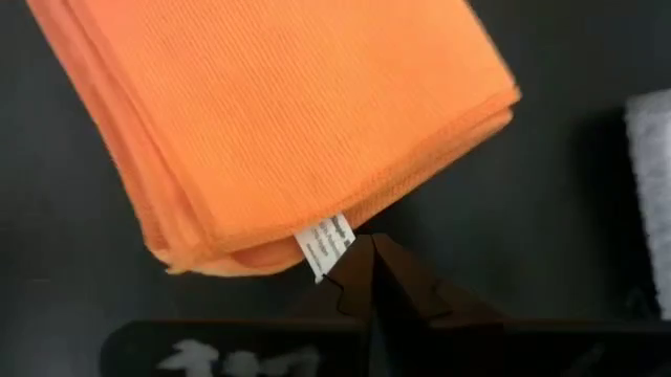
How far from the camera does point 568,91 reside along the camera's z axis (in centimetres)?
13.7

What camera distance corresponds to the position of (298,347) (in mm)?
35

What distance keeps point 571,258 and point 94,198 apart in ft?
0.681

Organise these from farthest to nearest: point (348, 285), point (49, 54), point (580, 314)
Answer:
point (49, 54), point (580, 314), point (348, 285)

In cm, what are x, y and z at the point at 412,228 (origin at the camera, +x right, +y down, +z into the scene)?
(3.1, 1.6, 14.0)

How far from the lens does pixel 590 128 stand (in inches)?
5.35

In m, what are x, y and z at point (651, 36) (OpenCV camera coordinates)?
(0.127, -0.062, 0.135)

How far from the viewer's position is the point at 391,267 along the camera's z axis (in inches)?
3.11

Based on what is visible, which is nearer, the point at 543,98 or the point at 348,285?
the point at 348,285

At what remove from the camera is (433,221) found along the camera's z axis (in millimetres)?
139

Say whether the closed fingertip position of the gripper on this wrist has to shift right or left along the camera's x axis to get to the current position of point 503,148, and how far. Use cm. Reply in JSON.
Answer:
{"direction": "right", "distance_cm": 5.8}

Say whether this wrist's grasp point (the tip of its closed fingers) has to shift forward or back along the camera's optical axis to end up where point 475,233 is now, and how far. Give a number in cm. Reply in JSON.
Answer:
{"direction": "forward", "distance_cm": 2.9}

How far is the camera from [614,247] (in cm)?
13.3

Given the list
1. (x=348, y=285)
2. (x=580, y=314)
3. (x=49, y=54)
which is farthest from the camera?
(x=49, y=54)

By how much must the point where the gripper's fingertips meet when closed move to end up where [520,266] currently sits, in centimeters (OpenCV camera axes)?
(6.4, 1.2, 2.7)

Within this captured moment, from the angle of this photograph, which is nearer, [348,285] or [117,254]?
[348,285]

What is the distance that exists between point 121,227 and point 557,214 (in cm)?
18.8

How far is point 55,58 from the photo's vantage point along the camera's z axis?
0.157 metres

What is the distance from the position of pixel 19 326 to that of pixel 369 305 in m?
0.183

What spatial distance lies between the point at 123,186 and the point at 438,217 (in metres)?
0.140

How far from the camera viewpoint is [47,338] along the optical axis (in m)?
0.154

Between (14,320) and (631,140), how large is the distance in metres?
0.268

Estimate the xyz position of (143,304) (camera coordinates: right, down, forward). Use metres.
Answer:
(-0.087, 0.051, 0.151)

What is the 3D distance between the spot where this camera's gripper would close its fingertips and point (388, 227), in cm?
3.3

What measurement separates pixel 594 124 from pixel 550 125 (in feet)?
0.056

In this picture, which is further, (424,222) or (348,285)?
(424,222)

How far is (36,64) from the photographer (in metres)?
0.159
